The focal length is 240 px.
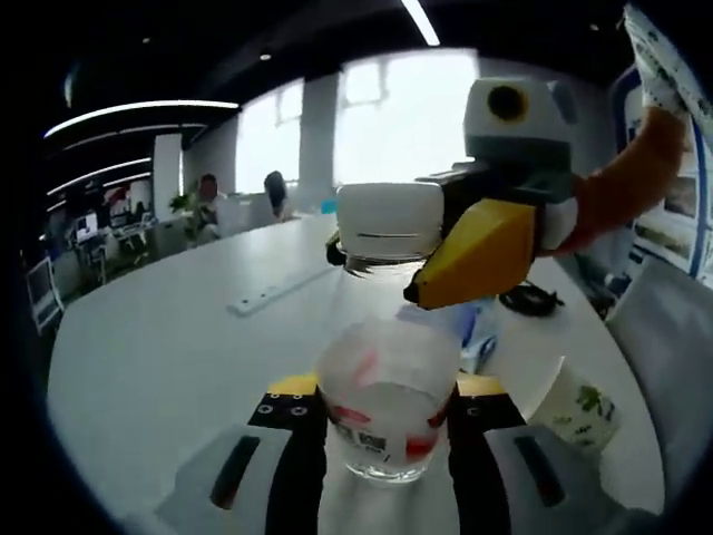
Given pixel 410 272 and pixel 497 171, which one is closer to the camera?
pixel 410 272

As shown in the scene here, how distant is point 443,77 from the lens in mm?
1850

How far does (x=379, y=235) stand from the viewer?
0.211 feet

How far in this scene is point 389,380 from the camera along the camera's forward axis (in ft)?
0.236

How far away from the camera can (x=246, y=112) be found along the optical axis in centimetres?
298.5

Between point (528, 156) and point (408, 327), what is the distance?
12.8 centimetres

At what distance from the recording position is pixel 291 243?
2.284 ft

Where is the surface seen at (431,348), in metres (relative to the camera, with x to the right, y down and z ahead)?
(0.017, 0.024, 0.075)

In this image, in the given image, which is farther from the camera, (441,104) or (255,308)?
(441,104)

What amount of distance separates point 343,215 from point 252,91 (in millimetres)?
4796

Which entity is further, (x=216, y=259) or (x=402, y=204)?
(x=216, y=259)

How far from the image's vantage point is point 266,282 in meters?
0.423

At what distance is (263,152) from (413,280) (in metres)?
4.091

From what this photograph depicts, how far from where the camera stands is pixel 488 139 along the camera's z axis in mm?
127

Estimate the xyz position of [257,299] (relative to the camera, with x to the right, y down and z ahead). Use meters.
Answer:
(-0.206, 0.041, 0.361)

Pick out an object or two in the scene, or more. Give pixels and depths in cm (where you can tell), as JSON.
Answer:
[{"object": "power strip", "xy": [282, 287], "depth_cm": 41.0}, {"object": "white table", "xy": [168, 333]}, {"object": "clear plastic cup", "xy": [387, 404]}, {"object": "paper cup", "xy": [574, 408]}]

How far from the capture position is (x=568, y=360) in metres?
0.221

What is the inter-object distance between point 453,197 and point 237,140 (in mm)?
4759
